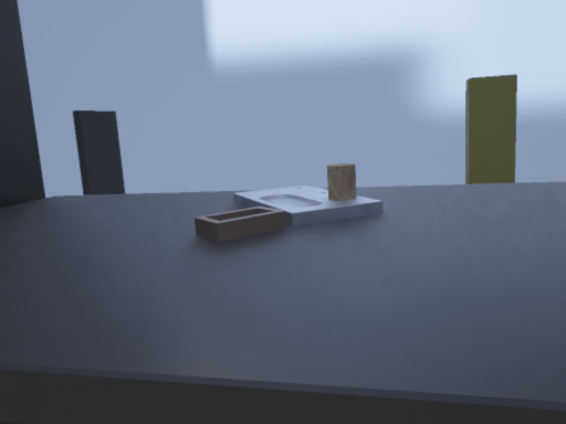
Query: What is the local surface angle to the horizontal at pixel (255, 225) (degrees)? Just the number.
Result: 90
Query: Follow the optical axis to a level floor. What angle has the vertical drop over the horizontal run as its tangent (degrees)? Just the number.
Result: 10
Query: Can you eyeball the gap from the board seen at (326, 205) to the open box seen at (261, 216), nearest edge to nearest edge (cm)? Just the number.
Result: 1
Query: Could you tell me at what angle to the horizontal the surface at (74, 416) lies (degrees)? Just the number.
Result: 90
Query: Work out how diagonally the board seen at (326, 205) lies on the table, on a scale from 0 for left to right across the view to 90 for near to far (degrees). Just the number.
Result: 67
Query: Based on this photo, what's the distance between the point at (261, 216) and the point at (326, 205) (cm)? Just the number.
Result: 9
